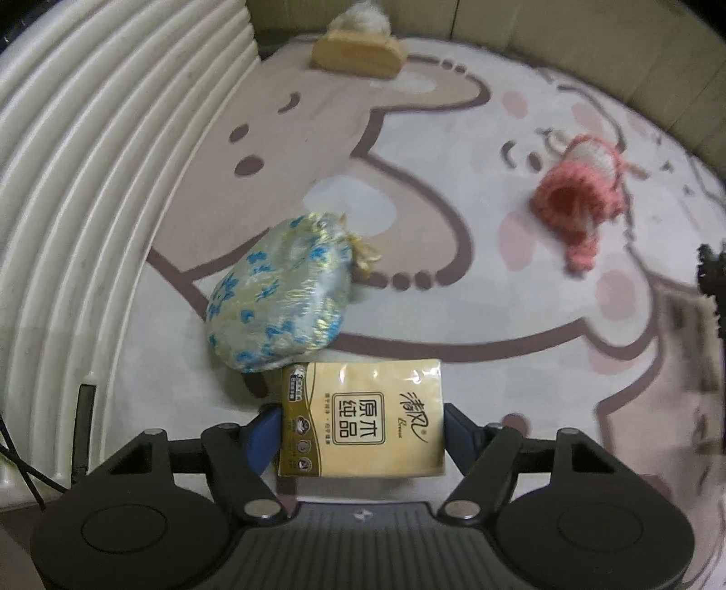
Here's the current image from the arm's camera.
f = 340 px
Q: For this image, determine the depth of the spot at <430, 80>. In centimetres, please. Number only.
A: 24
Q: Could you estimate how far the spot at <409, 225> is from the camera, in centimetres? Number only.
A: 20
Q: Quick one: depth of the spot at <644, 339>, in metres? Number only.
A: 0.17
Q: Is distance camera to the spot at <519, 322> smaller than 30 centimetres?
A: yes
